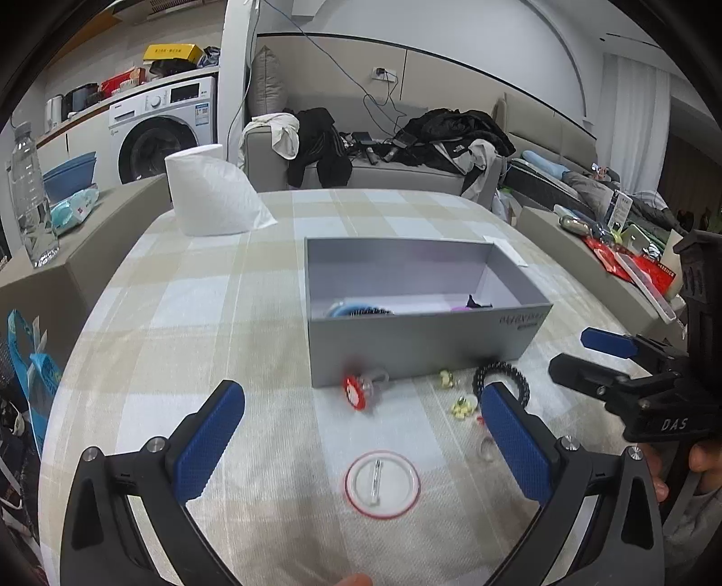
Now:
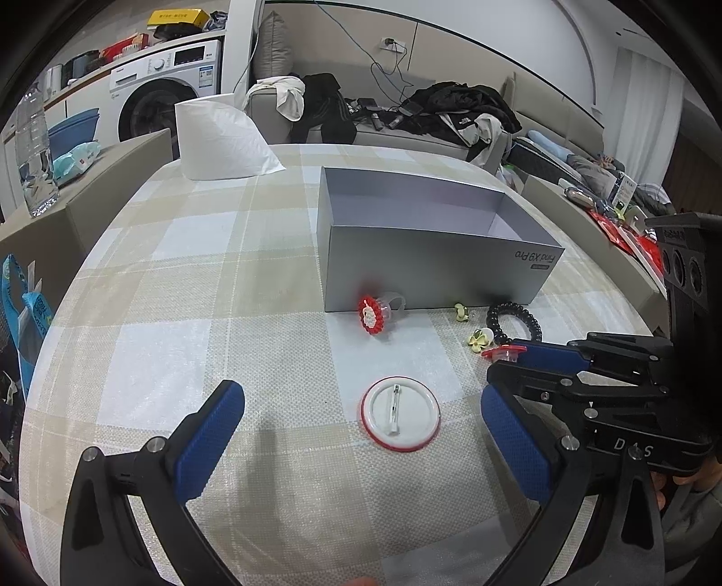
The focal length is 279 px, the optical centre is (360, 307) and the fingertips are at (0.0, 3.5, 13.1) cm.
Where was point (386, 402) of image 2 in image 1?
[368, 476]
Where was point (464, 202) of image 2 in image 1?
[451, 258]
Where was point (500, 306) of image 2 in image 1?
[486, 368]
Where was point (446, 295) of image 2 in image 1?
[431, 363]
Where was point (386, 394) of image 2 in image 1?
[368, 468]
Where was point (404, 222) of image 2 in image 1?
[390, 290]
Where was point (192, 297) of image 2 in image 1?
[189, 370]
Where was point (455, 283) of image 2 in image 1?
[439, 352]
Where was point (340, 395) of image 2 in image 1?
[327, 469]
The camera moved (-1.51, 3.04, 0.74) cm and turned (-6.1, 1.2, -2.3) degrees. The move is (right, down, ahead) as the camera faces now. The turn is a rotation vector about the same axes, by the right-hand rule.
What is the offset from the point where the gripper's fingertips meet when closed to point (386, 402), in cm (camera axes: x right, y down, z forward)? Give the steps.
In image 1: (368, 476)
Lens distortion: too large to triangulate
Depth by eye ≈ 13.9 cm
Right of the camera ≈ 1.4 cm
Down from the camera ≈ 5.0 cm
Offset = (right, down, depth) - fingertips = (1.4, 5.0, 13.9) - (0.0, 3.5, 13.1) = (1.4, 1.5, 0.8) cm
Would closing now pinch that exact spot? maybe
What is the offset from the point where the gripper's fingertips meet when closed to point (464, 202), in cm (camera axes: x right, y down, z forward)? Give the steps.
In image 1: (451, 258)
Lens distortion: too large to triangulate
Depth by eye ≈ 23.8 cm
Right of the camera ≈ 9.8 cm
Down from the camera ≈ -10.0 cm
Offset = (right, down, depth) - fingertips = (9.8, -10.0, 23.8) - (0.0, 3.5, 13.1) = (9.8, -13.5, 10.7) cm
Would closing now pinch that exact spot? no
